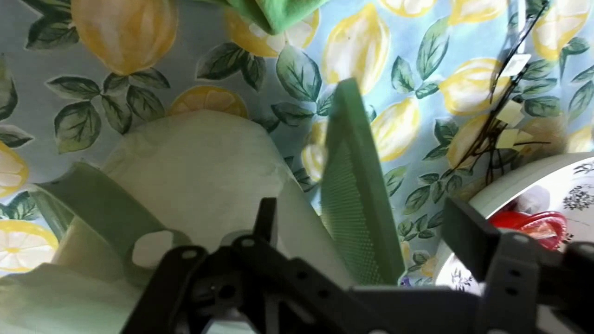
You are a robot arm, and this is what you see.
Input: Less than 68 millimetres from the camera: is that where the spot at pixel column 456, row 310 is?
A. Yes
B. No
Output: B.
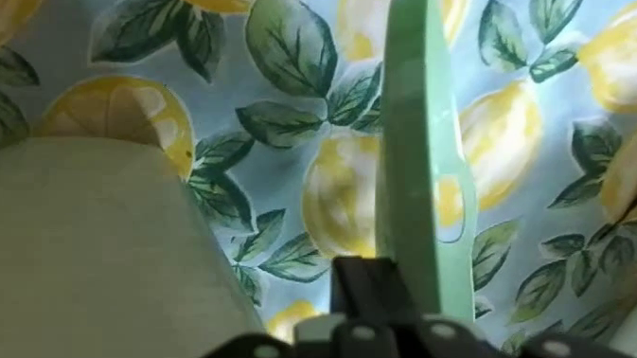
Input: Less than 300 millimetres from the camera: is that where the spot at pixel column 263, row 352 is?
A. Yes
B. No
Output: A.
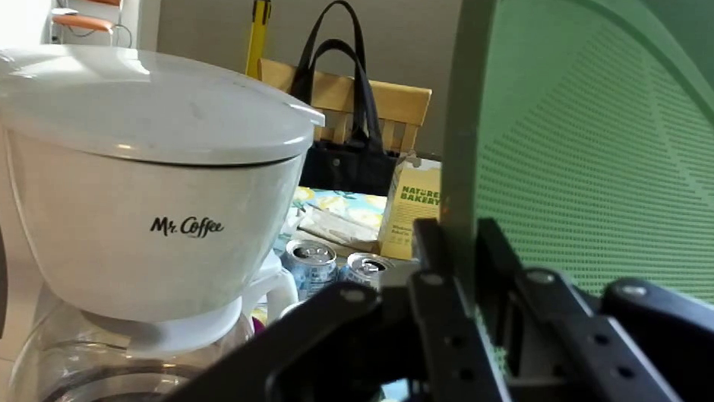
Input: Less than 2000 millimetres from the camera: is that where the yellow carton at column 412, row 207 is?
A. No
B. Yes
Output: B.
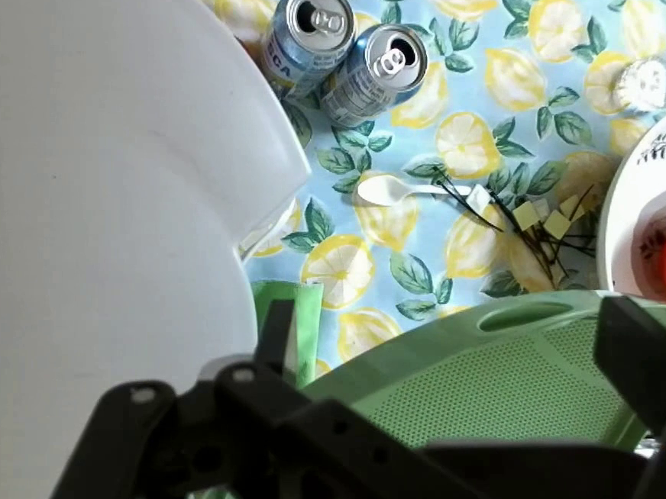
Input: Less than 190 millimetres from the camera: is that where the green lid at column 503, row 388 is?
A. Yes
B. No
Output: B.
